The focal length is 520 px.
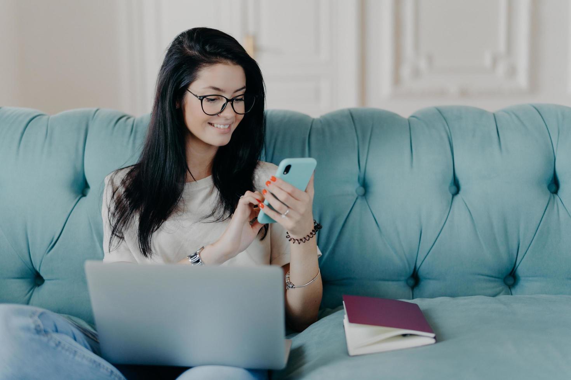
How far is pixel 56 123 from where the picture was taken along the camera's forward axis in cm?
135

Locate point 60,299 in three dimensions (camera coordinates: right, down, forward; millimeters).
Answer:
(-553, 270, 1275)

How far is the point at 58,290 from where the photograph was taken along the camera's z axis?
4.20ft

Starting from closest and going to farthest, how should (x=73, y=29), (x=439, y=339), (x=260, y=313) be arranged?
(x=260, y=313) < (x=439, y=339) < (x=73, y=29)

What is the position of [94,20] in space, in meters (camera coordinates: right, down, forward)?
(-1.03, -0.92, 2.81)

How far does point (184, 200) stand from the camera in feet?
3.96

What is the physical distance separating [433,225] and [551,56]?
2223 millimetres

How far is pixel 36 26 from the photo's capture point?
2609 millimetres

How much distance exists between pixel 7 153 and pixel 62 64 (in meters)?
1.59

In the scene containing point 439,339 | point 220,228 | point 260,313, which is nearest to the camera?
point 260,313

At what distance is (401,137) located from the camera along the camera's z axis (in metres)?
1.31

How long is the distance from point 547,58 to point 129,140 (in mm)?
2581

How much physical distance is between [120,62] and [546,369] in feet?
8.76

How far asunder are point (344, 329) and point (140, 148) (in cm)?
67

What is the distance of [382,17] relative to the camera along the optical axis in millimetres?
2938

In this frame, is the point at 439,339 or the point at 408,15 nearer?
the point at 439,339

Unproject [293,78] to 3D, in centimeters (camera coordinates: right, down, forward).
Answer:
(4, -65, 302)

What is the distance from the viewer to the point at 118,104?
295 cm

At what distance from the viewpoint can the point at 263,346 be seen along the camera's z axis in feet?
2.76

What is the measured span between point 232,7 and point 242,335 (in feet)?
8.09

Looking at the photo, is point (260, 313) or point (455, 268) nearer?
point (260, 313)

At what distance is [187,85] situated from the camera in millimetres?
1147
